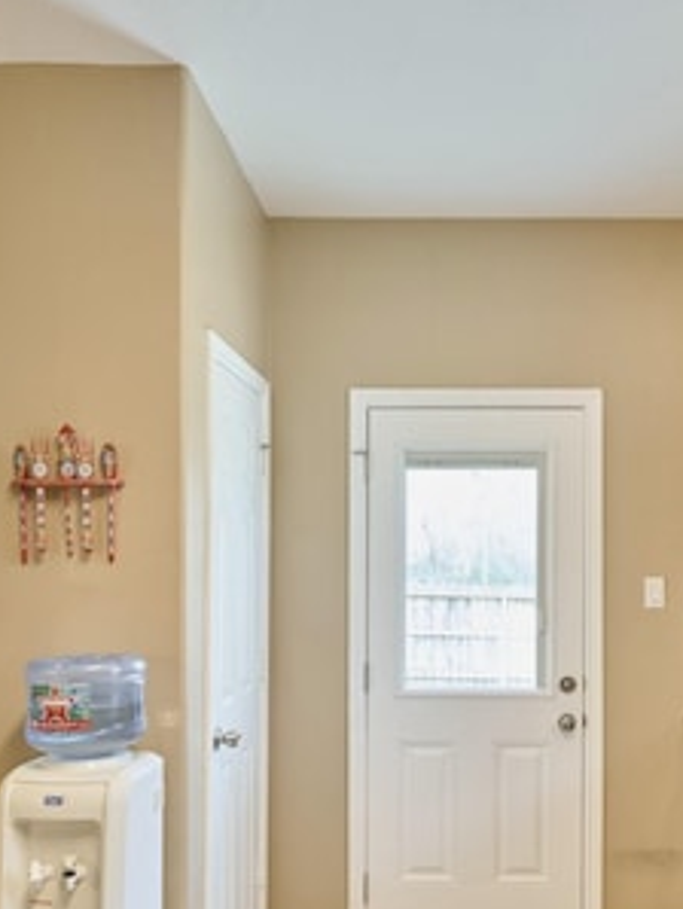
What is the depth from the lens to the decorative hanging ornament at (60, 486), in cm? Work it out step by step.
Opposite edges: (66, 423), (66, 558)
Real size across the view ~ 34.9 cm
Size in pixels = 558 - 423 = 135 px
Focal length ~ 860 px
Depth = focal length * real size / size in pixels = 860 * 34.9 / 135 = 222.3 cm
